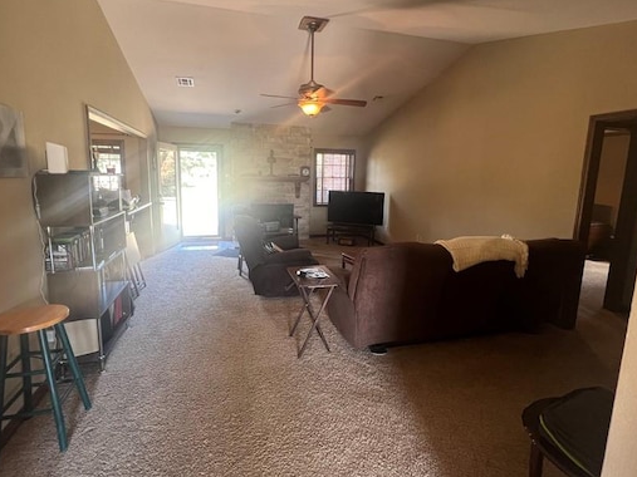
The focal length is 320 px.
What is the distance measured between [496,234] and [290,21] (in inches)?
140

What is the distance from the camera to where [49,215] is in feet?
6.76

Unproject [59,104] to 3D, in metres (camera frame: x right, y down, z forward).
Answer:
(-1.96, -1.02, 2.31)

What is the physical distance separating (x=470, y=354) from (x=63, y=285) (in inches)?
123

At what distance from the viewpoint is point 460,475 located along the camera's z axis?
5.54ft

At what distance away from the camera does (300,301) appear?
3.74 m

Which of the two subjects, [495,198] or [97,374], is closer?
[97,374]

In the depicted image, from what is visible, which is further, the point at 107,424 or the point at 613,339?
the point at 613,339

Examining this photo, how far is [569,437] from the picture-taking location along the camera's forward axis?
121cm

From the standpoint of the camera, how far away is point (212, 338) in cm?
288

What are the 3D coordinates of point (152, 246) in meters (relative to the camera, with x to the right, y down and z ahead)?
(-2.87, 0.12, 5.49)

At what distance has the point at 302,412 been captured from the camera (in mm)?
2053

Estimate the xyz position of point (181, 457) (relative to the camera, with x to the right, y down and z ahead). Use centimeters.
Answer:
(-71, 112, 171)

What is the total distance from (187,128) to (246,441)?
6.14 m

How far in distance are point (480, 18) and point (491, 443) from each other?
11.7 ft

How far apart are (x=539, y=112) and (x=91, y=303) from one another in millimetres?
4688

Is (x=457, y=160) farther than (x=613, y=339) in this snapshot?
Yes

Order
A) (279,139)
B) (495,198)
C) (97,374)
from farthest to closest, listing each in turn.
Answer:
(279,139) > (495,198) > (97,374)

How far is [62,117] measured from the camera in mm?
2358

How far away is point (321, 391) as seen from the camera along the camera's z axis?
2250 millimetres

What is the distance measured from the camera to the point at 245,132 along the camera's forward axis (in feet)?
21.5

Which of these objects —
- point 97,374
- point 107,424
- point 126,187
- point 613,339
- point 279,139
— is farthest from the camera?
point 279,139

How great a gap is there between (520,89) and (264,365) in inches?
161
